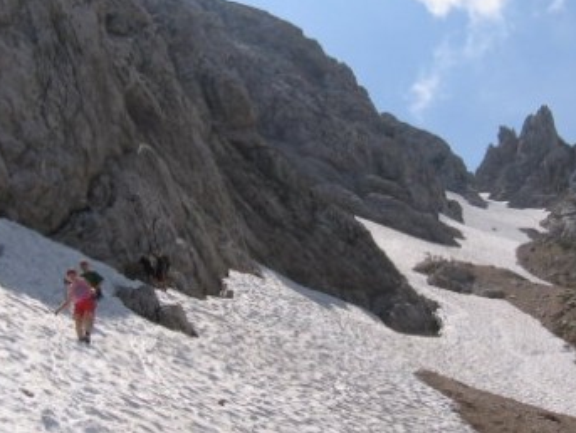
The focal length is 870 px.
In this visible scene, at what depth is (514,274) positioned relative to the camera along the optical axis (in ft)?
216

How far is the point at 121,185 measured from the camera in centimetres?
3080

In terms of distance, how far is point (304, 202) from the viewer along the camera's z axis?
5045 centimetres

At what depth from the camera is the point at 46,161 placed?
27.3 meters

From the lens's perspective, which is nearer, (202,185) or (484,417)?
(484,417)

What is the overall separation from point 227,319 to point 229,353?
14.7 ft

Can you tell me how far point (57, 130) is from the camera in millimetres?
28763

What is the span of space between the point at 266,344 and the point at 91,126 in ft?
33.8

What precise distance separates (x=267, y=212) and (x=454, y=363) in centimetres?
1415

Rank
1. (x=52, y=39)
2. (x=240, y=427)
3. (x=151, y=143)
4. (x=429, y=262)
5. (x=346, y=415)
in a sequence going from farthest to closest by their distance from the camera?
(x=429, y=262) > (x=151, y=143) > (x=52, y=39) > (x=346, y=415) > (x=240, y=427)

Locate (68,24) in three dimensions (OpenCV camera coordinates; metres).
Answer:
(-8.35, -7.30, 32.90)

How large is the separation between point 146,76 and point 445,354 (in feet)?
65.4

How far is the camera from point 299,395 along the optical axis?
874 inches

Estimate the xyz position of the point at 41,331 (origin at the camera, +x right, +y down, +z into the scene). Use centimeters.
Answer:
(-475, 221, 1678)

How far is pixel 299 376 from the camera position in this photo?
973 inches

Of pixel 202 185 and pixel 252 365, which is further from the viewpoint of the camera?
pixel 202 185

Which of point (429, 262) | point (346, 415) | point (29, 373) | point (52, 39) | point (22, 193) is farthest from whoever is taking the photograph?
point (429, 262)

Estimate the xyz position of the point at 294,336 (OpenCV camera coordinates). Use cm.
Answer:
(24, 422, 3058)

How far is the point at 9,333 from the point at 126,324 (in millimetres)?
6145

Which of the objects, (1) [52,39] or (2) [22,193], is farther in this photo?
(1) [52,39]

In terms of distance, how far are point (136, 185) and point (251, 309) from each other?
20.1 feet

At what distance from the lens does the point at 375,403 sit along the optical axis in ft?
81.6

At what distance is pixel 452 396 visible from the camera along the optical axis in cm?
2995
